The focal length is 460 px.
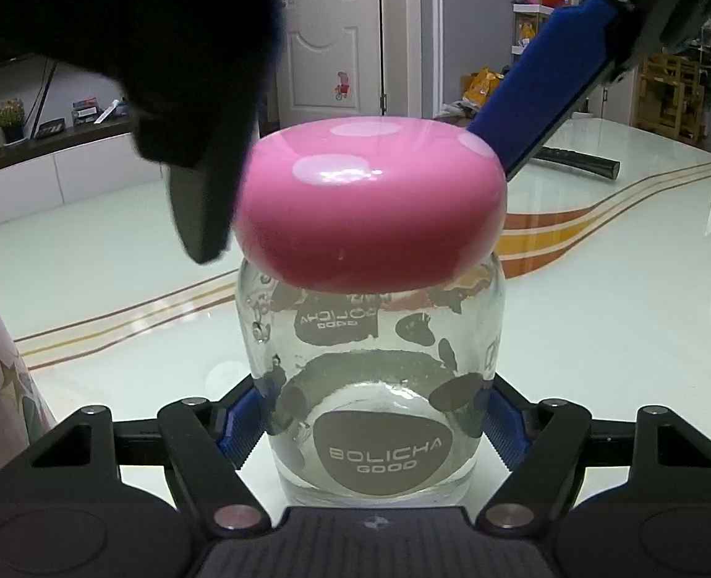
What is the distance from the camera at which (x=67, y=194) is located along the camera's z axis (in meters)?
1.154

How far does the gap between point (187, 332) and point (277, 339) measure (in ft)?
0.650

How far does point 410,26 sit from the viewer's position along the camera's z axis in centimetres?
209.4

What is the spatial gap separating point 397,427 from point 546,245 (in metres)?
0.306

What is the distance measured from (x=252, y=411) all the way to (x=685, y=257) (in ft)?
1.279

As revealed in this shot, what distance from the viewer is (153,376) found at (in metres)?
0.240

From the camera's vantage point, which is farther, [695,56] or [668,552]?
[695,56]

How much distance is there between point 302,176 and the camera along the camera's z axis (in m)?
0.078

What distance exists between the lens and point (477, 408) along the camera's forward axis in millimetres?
110

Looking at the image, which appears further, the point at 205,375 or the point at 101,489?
the point at 205,375

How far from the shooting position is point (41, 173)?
108.9cm

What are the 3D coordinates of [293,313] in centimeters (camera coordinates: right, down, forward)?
(-1.3, 0.5, 9.3)

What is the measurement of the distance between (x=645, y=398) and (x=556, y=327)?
0.075m

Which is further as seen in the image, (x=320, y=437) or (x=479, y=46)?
(x=479, y=46)

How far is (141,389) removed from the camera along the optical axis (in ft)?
0.759

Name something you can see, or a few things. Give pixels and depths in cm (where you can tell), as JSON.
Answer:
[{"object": "clear glass bottle", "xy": [374, 371]}, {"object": "pink dotted mushroom cap", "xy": [371, 210], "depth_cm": 7.5}]

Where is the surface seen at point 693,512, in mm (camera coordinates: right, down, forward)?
(51, 35, 51)

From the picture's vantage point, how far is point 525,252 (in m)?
0.349
